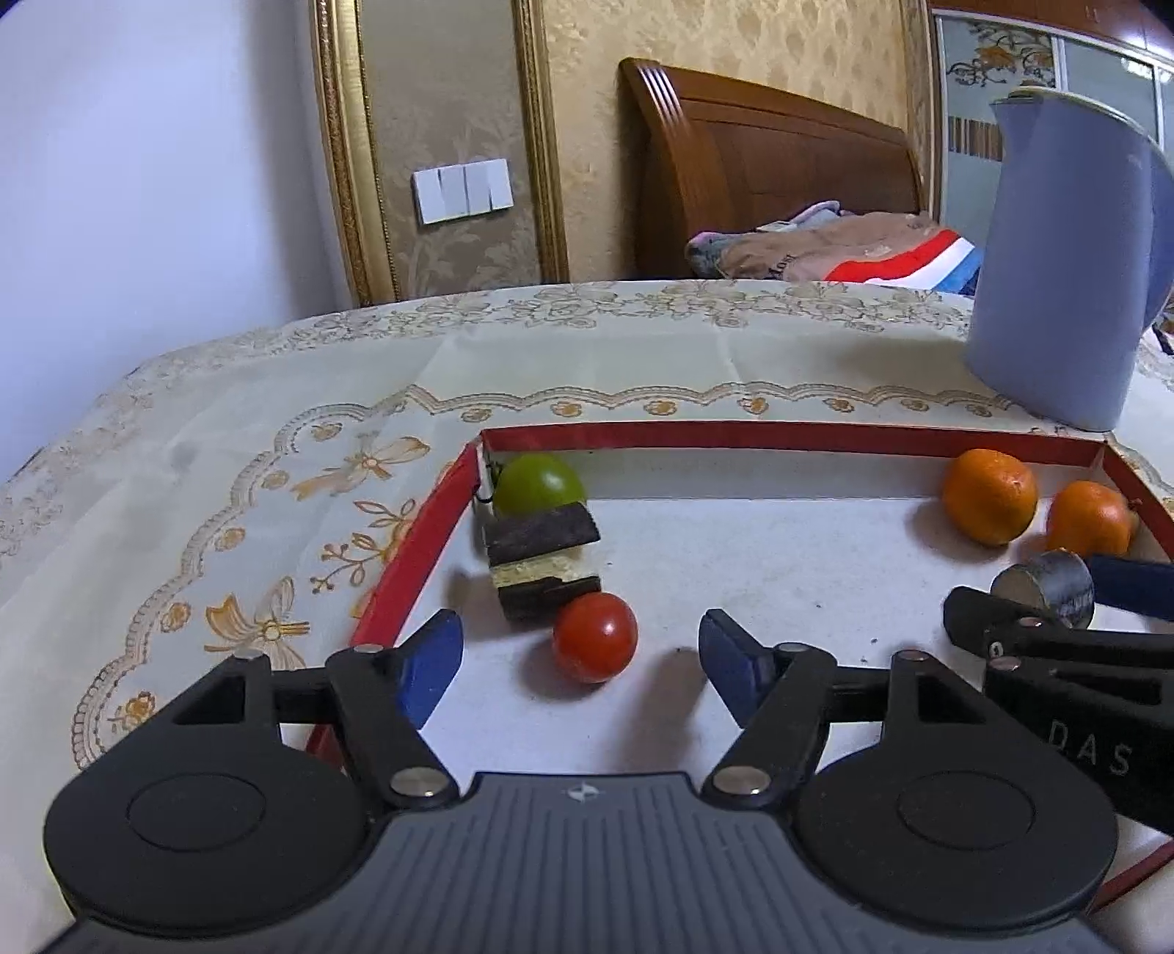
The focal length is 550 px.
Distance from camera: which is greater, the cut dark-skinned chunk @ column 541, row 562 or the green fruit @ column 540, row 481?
the green fruit
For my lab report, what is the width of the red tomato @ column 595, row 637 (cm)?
2.5 centimetres
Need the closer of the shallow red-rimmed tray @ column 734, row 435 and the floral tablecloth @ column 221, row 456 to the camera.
the shallow red-rimmed tray
